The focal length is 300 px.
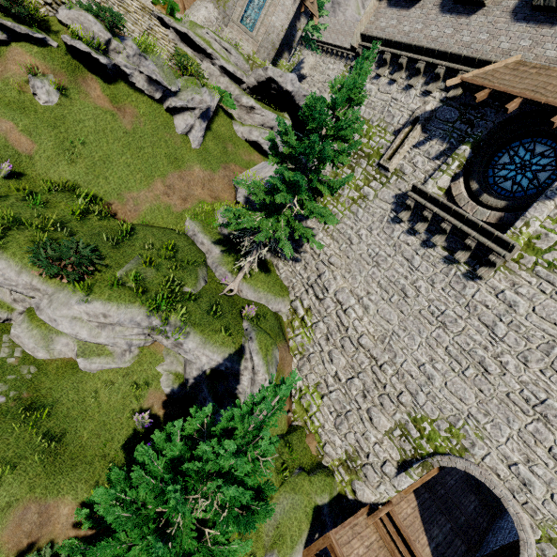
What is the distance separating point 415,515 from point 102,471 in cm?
1101

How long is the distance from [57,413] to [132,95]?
15.6 meters

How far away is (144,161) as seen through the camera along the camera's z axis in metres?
15.9

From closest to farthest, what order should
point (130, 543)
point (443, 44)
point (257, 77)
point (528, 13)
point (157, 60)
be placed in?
point (130, 543), point (528, 13), point (443, 44), point (157, 60), point (257, 77)

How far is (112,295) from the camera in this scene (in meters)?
10.1

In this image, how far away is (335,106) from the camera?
10.7 metres

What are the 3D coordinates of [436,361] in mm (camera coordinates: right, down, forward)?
(5517, 2874, 10462)

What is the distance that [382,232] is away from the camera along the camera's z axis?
1262 centimetres

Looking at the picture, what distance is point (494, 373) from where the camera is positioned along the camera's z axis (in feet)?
30.2

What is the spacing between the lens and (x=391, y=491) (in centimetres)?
1077

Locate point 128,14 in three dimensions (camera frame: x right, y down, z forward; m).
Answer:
(-9.52, -16.77, 19.06)

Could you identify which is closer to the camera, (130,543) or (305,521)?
(130,543)

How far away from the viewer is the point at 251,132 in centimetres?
2241

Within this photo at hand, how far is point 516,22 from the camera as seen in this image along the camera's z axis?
967 cm

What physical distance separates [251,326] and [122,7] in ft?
73.5

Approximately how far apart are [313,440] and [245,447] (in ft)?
26.9

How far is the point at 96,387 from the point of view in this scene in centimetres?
1010

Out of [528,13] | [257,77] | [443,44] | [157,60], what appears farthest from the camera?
[257,77]

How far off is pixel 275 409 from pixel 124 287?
789 centimetres

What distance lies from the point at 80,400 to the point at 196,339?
4.00 m

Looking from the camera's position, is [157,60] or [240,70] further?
[240,70]

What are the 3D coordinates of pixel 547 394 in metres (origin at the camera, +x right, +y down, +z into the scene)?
(7.46, 3.20, 8.29)
